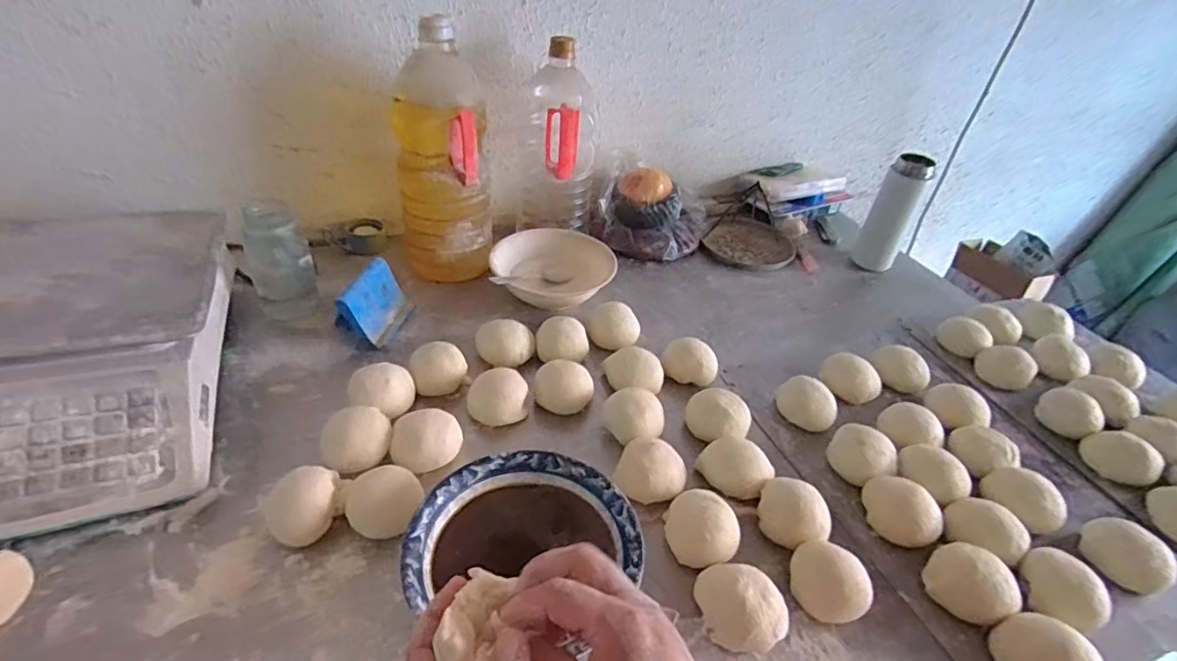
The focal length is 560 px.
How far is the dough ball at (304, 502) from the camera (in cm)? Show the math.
Edge pixels: (300, 466), (300, 548)
Real size ≈ 6.8 cm
Size in pixels = 548 - 466 = 82 px
Depth = focal length · real size / size in pixels = 560 · 6.8 / 82 = 46.4 cm
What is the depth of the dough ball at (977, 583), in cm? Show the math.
Edge pixels: (922, 583), (1018, 583)
Real size ≈ 8.0 cm
Size in pixels = 1018 - 922 = 96 px
Depth = focal length · real size / size in pixels = 560 · 8.0 / 96 = 46.7 cm
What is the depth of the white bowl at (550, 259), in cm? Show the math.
Edge pixels: (489, 268), (618, 268)
Real size ≈ 18.1 cm
Size in pixels = 618 - 489 = 129 px
Depth = focal length · real size / size in pixels = 560 · 18.1 / 129 = 78.6 cm
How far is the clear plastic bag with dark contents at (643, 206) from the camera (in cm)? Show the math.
Edge pixels: (594, 215), (705, 215)
Real size ≈ 17.8 cm
Size in pixels = 705 - 594 = 111 px
Depth = focal length · real size / size in pixels = 560 · 17.8 / 111 = 89.8 cm
